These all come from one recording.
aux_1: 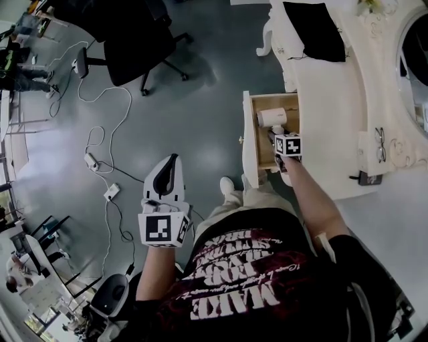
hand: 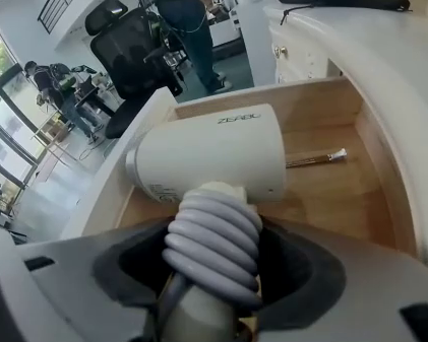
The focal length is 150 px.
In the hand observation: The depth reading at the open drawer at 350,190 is 135 mm.
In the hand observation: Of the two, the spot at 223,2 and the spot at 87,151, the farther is the spot at 87,151.
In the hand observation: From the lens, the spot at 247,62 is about 1662 mm away.
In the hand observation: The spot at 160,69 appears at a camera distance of 905 mm.
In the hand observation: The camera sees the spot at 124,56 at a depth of 803 mm.
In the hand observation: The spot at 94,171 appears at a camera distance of 1576 mm.
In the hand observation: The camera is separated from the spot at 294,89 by 140 mm.
